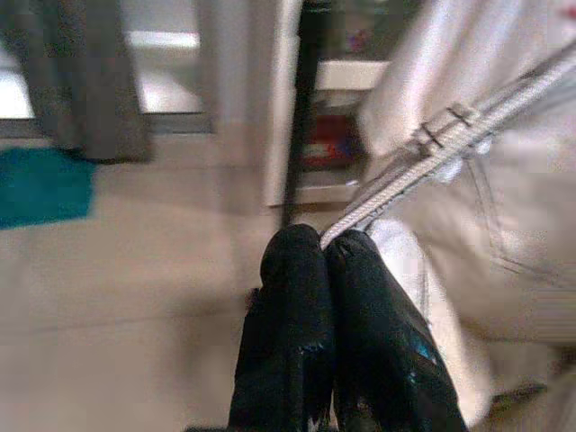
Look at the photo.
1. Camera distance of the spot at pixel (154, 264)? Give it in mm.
912 mm
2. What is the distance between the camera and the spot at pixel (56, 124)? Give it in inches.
36.8 in
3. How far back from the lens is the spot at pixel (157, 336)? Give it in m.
0.816 m
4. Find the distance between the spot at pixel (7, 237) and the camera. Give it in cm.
90.7 cm
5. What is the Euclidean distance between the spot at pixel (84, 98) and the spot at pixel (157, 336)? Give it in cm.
61.8 cm
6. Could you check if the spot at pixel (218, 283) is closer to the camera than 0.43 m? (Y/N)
N
